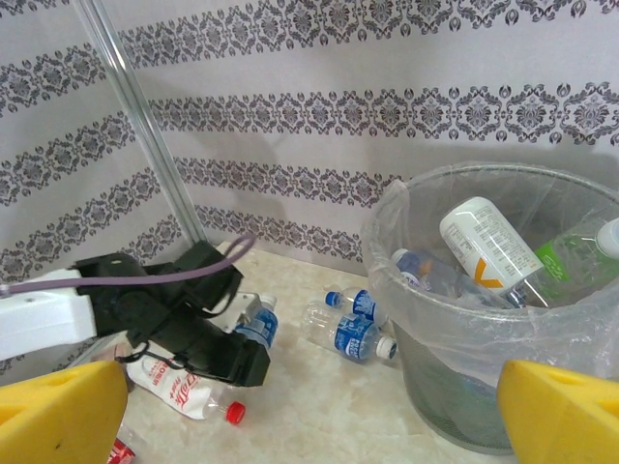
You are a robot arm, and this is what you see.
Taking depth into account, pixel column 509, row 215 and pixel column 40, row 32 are 828mm apart.
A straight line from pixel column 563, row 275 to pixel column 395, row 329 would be 187mm long.
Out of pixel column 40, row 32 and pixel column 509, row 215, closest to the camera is pixel column 509, row 215.
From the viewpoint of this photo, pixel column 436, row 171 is 495mm away.
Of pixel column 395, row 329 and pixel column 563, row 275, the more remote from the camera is pixel column 395, row 329.
